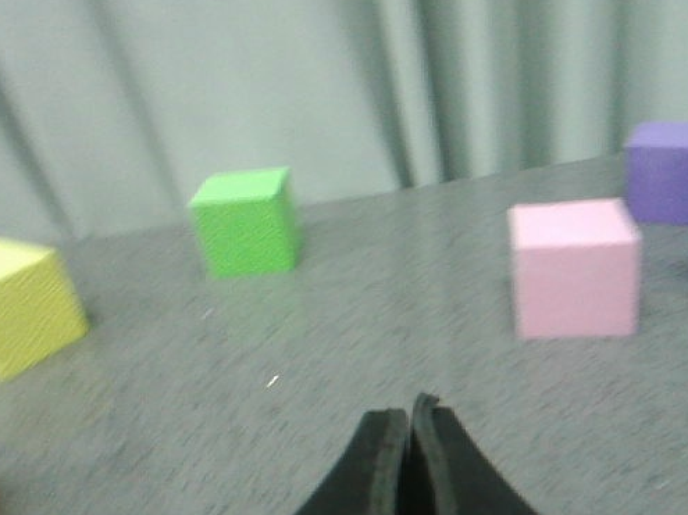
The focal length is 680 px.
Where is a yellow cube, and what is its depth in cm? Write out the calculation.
Pixel: (21, 311)
Edge pixels: (24, 243), (24, 369)
Span in pixels = 369 - 243 = 126 px
Physical span ≈ 8.0 cm
Distance = focal length × physical span / span in pixels = 680 × 8.0 / 126 = 43.2 cm
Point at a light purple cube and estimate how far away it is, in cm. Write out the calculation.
Pixel: (670, 156)
Edge pixels: (668, 222), (674, 122)
Span in pixels = √((674 - 668)² + (222 - 122)²) = 100 px
Physical span ≈ 7.7 cm
Distance = focal length × physical span / span in pixels = 680 × 7.7 / 100 = 52.4 cm
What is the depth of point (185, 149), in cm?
59.5
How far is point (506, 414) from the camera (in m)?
0.332
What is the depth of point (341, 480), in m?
0.092
